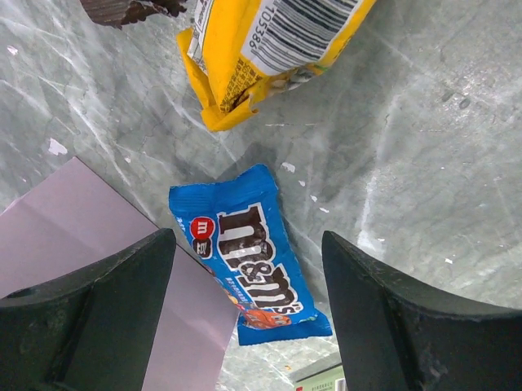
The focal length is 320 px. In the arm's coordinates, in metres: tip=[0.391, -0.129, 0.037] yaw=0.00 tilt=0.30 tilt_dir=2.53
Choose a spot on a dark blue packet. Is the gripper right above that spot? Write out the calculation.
Dark blue packet: at (231, 223)
Going straight down, the gripper lands at: (264, 233)
Offset right in the image ≈ -0.017 m
Offset up in the image ≈ 0.002 m
Image right, in the arm's axes = (cos(yaw), sin(yaw)) = (cos(0.00), sin(0.00)) = (1.000, 0.000)
Image up, in the arm's axes = (-sin(yaw), cos(yaw)) = (0.000, 1.000)
Move = offset right × image right + offset up × image up = -0.017 × (1.000, 0.000) + 0.002 × (0.000, 1.000) = (-0.017, 0.002) m
Goal = tip + move = (0.391, -0.129) + (-0.017, 0.002) = (0.374, -0.127) m
Distance to move = √((-0.017)² + 0.002²) = 0.017 m
Lined up (within 0.02 m)? 0.017 < 0.02, so yes
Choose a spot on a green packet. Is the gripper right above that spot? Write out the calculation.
Green packet: at (330, 379)
Going straight down, the gripper lands at: (264, 233)
Offset right in the image ≈ 0.052 m
Offset up in the image ≈ -0.182 m
Image right, in the arm's axes = (cos(yaw), sin(yaw)) = (cos(0.00), sin(0.00)) = (1.000, 0.000)
Image up, in the arm's axes = (-sin(yaw), cos(yaw)) = (0.000, 1.000)
Move = offset right × image right + offset up × image up = 0.052 × (1.000, 0.000) + (-0.182) × (0.000, 1.000) = (0.052, -0.182) m
Goal = tip + move = (0.391, -0.129) + (0.052, -0.182) = (0.443, -0.311) m
Distance to move = √(0.052² + (-0.182)²) = 0.189 m
Lined up (within 0.02 m)? 0.189 ≥ 0.02, so no
